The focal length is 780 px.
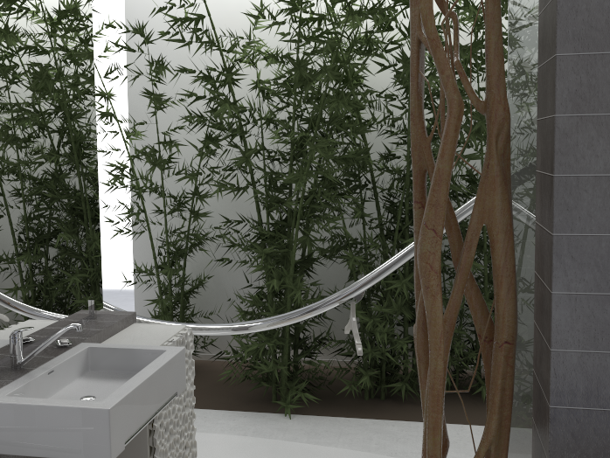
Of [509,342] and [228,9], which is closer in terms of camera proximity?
[509,342]

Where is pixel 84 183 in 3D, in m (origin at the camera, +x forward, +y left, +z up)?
(3.04, 0.88, 0.18)

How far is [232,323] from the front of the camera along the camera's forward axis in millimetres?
3771

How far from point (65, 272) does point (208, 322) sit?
3.47 metres

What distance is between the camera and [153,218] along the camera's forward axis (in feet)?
20.6

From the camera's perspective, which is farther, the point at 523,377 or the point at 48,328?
the point at 48,328

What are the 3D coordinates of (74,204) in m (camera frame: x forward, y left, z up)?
(2.95, 0.89, 0.09)

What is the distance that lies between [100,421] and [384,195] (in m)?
3.68

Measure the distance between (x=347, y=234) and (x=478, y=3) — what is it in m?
1.77

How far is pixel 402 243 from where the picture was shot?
503 cm

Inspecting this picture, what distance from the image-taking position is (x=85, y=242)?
305 centimetres

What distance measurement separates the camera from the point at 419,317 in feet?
6.74

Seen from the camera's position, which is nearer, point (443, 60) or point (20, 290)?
point (443, 60)

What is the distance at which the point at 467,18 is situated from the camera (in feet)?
15.9

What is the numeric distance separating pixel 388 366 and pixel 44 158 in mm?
3304

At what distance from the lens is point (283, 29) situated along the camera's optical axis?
594 centimetres

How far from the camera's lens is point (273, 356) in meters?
5.25

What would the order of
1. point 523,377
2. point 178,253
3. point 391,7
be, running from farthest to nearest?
1. point 178,253
2. point 391,7
3. point 523,377

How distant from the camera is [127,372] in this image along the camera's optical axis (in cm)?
267

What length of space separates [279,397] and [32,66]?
3.35 metres

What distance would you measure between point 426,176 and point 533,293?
0.44 meters

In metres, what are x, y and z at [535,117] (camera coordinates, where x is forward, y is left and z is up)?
(2.11, -0.61, 0.30)

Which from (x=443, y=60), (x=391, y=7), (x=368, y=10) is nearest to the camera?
(x=443, y=60)
